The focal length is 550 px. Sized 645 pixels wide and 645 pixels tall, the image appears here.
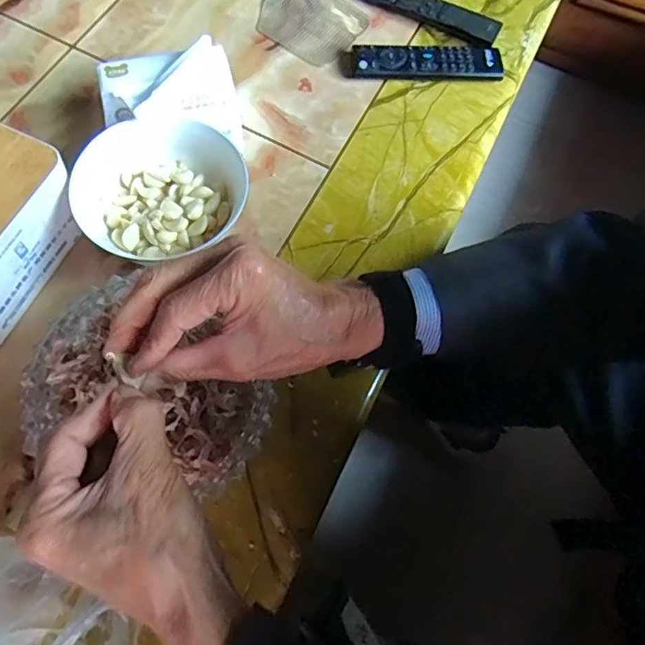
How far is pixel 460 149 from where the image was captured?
1.848 ft

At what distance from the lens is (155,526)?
0.852ft

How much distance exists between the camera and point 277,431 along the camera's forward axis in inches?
17.18

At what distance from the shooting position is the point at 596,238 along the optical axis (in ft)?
1.17

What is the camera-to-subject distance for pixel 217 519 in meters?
0.42

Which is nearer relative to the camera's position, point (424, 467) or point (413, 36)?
point (413, 36)

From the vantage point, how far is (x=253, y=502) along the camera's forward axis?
0.42 metres

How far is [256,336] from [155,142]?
0.828 ft

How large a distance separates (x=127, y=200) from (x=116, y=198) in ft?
0.04

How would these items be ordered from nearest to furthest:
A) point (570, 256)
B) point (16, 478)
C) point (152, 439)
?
point (152, 439)
point (570, 256)
point (16, 478)

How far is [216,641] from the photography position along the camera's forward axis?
0.847ft

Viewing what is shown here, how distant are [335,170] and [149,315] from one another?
0.29 metres

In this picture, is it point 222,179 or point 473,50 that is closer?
point 222,179

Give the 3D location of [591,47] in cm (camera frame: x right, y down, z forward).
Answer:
(58.4, -60.2, 118.7)

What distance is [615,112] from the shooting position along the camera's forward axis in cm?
123.4

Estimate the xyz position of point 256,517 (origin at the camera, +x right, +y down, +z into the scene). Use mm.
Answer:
(-50, 146, 421)

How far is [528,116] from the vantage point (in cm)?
124.1

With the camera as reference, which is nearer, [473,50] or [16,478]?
[16,478]

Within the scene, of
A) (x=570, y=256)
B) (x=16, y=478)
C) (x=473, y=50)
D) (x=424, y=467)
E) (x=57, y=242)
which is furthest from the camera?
(x=424, y=467)

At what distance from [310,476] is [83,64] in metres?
0.47

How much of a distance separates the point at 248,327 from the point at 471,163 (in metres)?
0.36

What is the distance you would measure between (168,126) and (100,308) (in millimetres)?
166

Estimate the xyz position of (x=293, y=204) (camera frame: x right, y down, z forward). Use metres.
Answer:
(-0.029, -0.115, 0.520)
